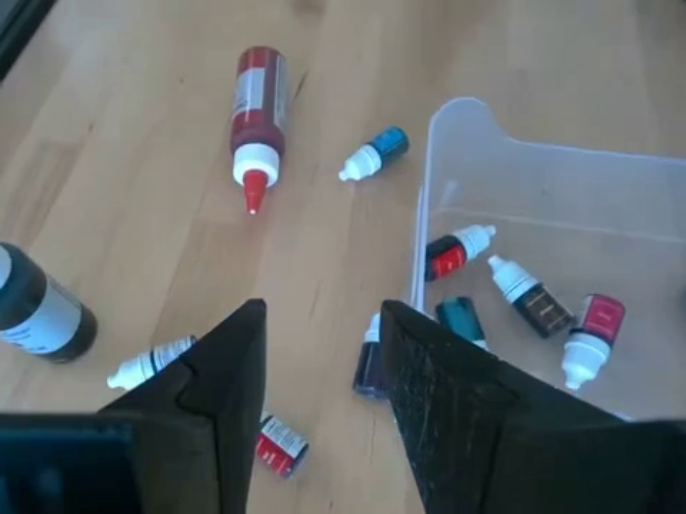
> Is pulling the small teal bottle at (376,154) to the left in the photo a way to move it away from the small red bottle at (259,106)?
no
> Sliding the small teal bottle at (376,154) away from the small red bottle at (259,106)? Push it right or left, as the camera sees it?
right
